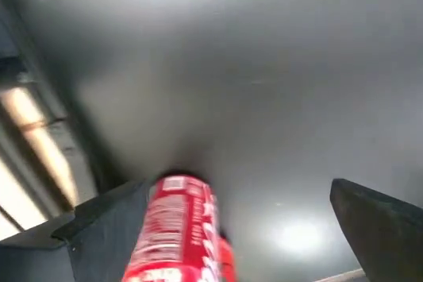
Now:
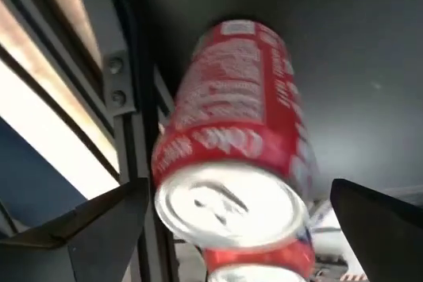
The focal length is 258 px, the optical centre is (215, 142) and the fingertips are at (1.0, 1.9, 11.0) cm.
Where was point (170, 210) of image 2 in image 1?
out of view
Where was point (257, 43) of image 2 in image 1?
[184, 196]
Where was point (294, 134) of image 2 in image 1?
[200, 265]
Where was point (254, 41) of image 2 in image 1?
[182, 195]
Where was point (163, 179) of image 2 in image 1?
out of view
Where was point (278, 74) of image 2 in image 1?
[196, 220]
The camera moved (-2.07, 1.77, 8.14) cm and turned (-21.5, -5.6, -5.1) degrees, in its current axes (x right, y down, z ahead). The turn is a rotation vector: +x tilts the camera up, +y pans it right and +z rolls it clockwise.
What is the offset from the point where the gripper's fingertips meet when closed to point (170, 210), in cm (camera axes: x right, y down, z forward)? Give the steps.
In image 1: out of view, so can't triangulate
Estimated depth ≈ 10.1 cm
Right of the camera = (x - centre x) × depth / focal length = (170 - 215) × 10.1 / 258 = -1.8 cm
Down from the camera = (y - centre y) × depth / focal length = (210 - 142) × 10.1 / 258 = 2.7 cm
Offset = (right, down, depth) - fingertips = (-1.8, 2.7, 10.1) - (1.0, 1.9, 11.0) = (-2.8, 0.8, -0.9) cm
Between the fingers? maybe
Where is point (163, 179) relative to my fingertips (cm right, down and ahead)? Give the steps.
In image 1: out of view, so can't triangulate
Estimated depth ≈ 9.3 cm
Right of the camera = (x - centre x) × depth / focal length = (163 - 215) × 9.3 / 258 = -1.9 cm
Down from the camera = (y - centre y) × depth / focal length = (179 - 142) × 9.3 / 258 = 1.3 cm
Offset = (right, down, depth) - fingertips = (-1.9, 1.3, 9.3) - (1.0, 1.9, 11.0) = (-2.9, -0.6, -1.7) cm
Between the fingers? maybe
